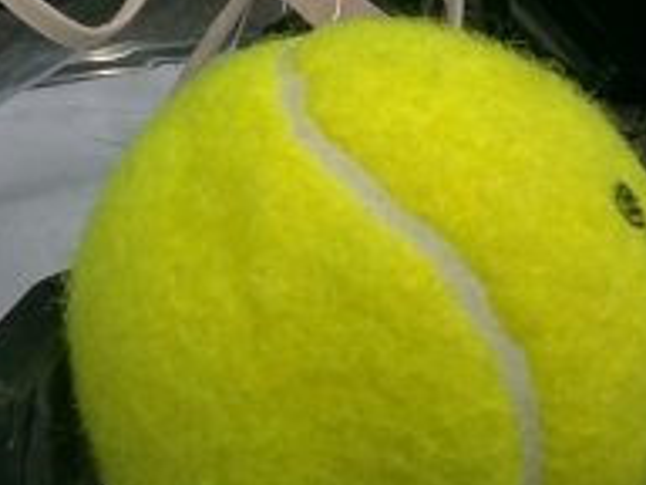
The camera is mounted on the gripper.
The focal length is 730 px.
Q: What's the depth to the ball near (385, 328)? Report lengths in centimetres.
A: about 5.3 cm
